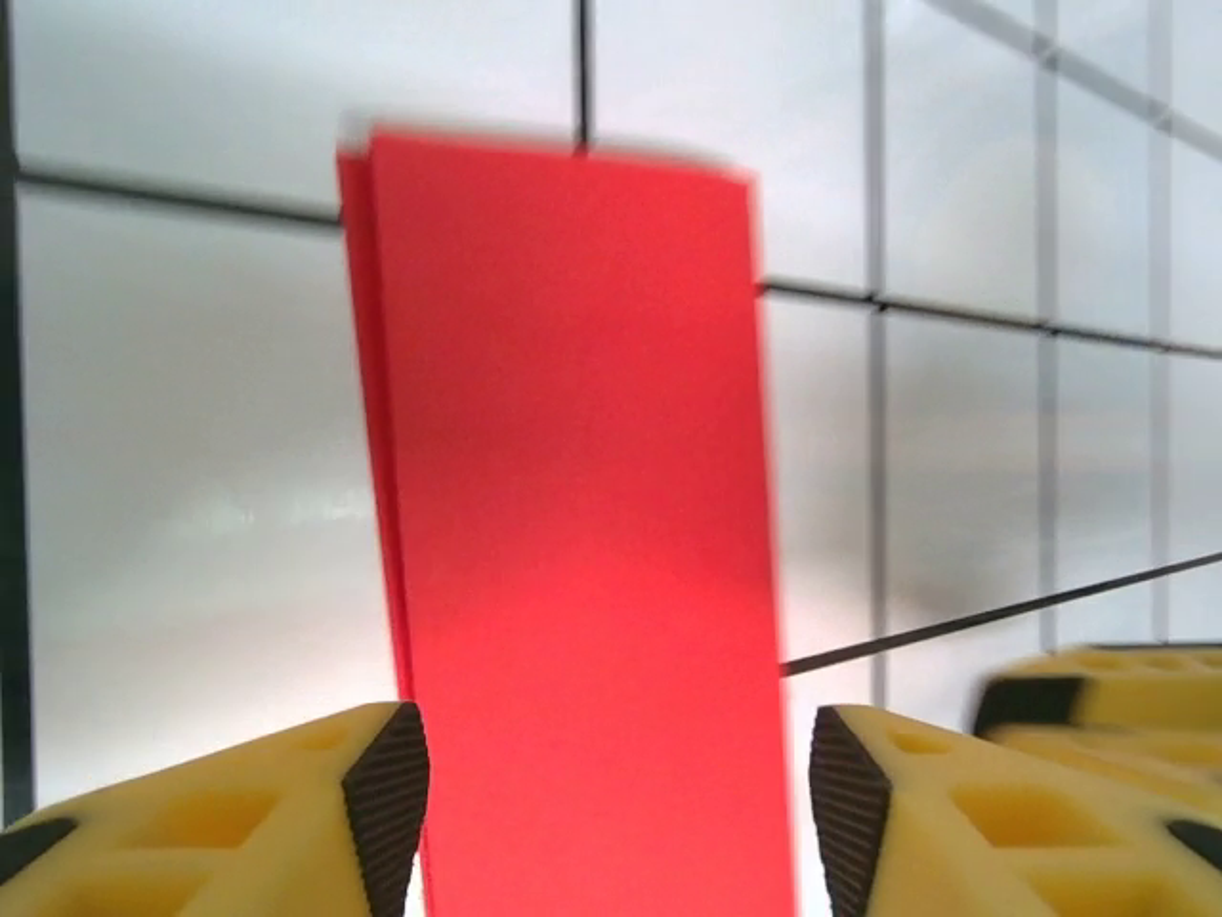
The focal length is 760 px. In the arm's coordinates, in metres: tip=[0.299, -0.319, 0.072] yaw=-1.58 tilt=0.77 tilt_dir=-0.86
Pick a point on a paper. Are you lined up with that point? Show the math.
Paper: at (575, 497)
Going straight down, the gripper lands at: (425, 646)
Offset right in the image ≈ 0.033 m
Offset up in the image ≈ 0.028 m
Image right, in the arm's axes = (cos(yaw), sin(yaw)) = (cos(-1.58), sin(-1.58)) = (-0.009, -1.000)
Image up, in the arm's axes = (-sin(yaw), cos(yaw)) = (1.000, -0.009)
Move = offset right · image right + offset up · image up = 0.033 · (-0.009, -1.000) + 0.028 · (1.000, -0.009) = (0.028, -0.033) m
Goal = tip + move = (0.299, -0.319) + (0.028, -0.033) = (0.327, -0.352) m
Distance to move = √(0.028² + (-0.033)²) = 0.043 m
Lined up (within 0.02 m)? 0.043 ≥ 0.02, so no
